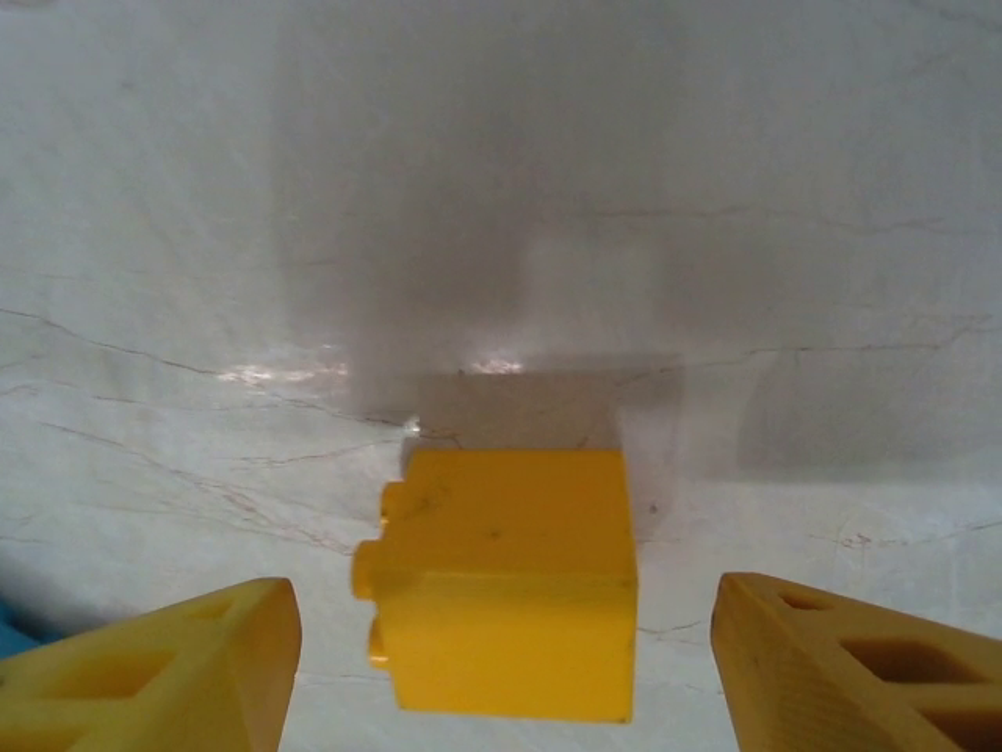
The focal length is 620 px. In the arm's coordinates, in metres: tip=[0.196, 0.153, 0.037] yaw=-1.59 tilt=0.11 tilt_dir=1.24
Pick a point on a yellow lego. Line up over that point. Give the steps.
Yellow lego: pixel (498, 572)
Spot straight below the gripper: (503, 610)
Error right in the image ~ 0.000 m
Error up in the image ~ 0.010 m
Image right, in the arm's axes = (cos(yaw), sin(yaw)) = (cos(-1.59), sin(-1.59)) = (-0.019, -1.000)
Image up, in the arm's axes = (-sin(yaw), cos(yaw)) = (1.000, -0.019)
Move = error right * image right + error up * image up = 0.000 * (-0.019, -1.000) + 0.010 * (1.000, -0.019) = (0.010, 0.000) m
New position = tip + move = (0.196, 0.153) + (0.010, 0.000) = (0.206, 0.153) m
Length of the move = sqrt(0.010**2 + 0.000**2) = 0.010 m
Already lined up (within 0.02 m)? 0.010 < 0.02, so yes
